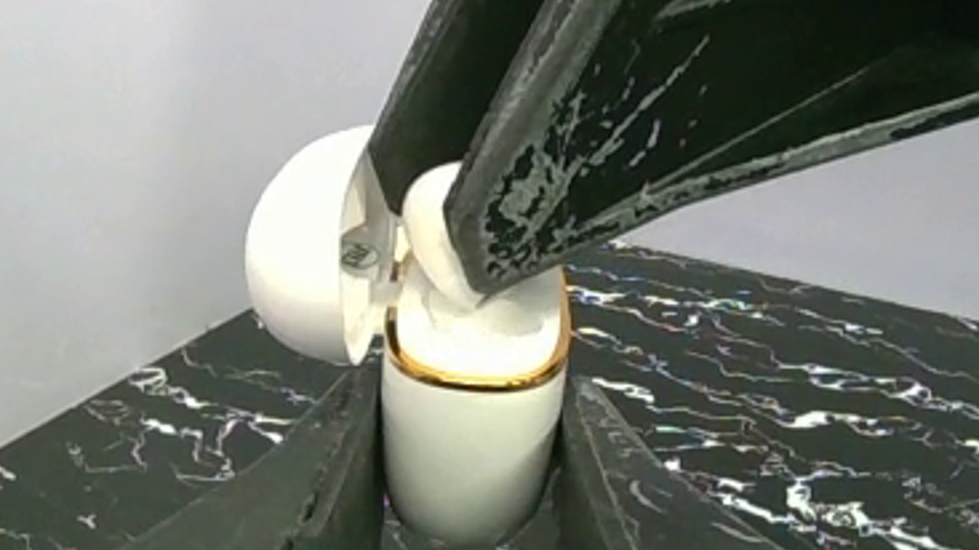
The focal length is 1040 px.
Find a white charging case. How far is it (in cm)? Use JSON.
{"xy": [470, 372], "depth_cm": 12.0}
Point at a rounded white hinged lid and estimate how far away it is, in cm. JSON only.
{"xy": [324, 230], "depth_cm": 12.3}
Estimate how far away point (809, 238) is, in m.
0.90
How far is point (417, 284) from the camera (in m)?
0.13
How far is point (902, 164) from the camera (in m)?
0.82
